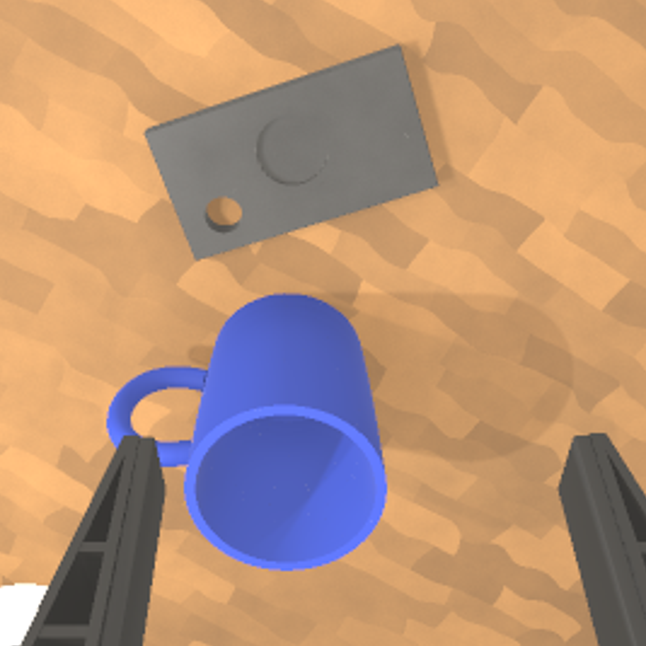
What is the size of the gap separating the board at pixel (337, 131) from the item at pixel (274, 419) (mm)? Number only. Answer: 30
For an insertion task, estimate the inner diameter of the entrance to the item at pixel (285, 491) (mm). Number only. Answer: 68
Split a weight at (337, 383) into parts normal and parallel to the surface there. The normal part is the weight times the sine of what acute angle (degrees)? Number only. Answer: 1
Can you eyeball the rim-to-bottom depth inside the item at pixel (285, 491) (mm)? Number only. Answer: 96
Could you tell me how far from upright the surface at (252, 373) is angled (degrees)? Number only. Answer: 1
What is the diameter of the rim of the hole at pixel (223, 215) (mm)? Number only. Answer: 17
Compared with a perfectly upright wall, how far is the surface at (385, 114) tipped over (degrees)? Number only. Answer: 90
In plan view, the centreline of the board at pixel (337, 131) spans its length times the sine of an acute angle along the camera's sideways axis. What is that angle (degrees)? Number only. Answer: 76
